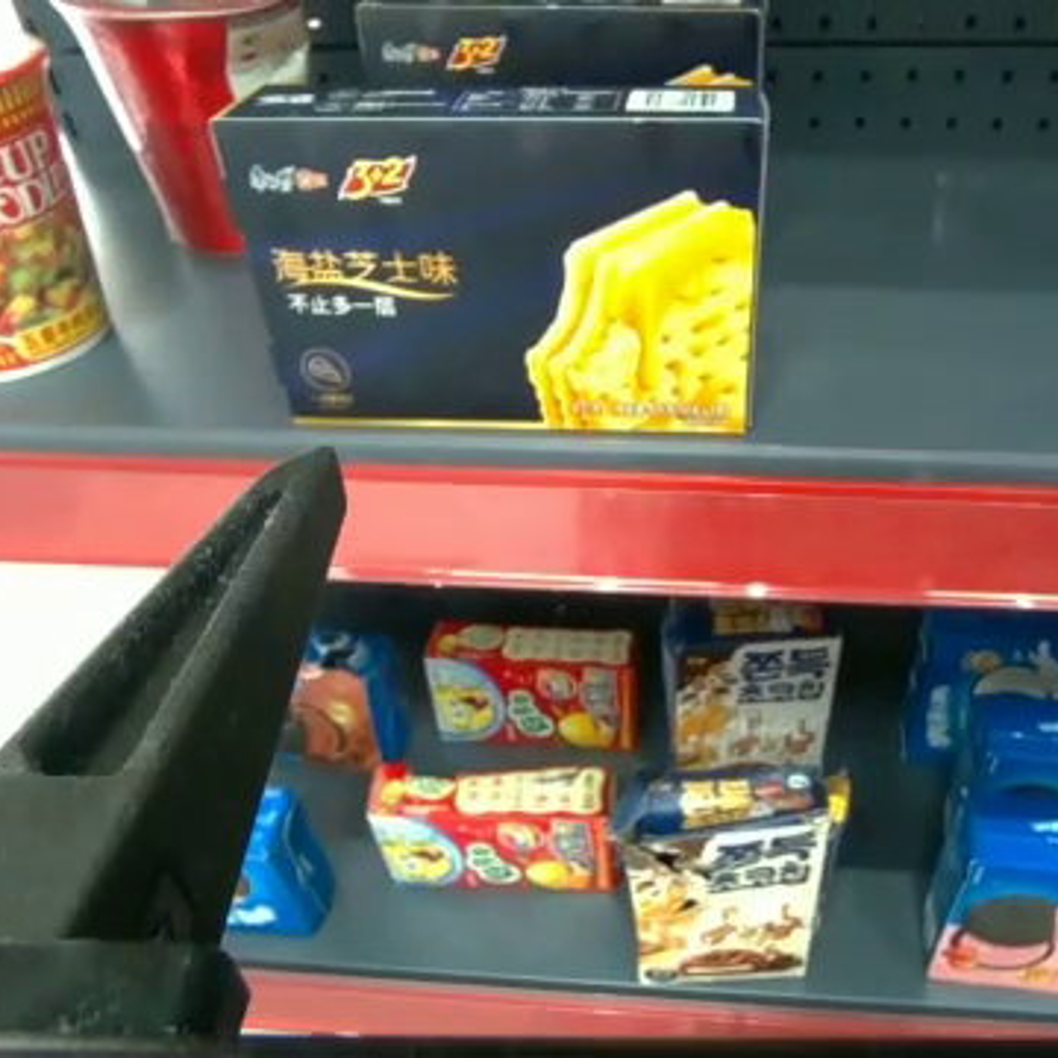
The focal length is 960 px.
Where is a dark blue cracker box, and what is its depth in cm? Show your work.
Location: (436, 48)
Edges: (360, 44), (762, 44)
Size in pixels = 762 − 360 = 402 px
Actual size ≈ 16.0 cm
Distance = focal length × actual size ÷ size in pixels = 960 × 16.0 ÷ 402 = 38.2 cm
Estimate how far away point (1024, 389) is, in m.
0.34
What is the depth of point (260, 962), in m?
0.60
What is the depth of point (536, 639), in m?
0.69
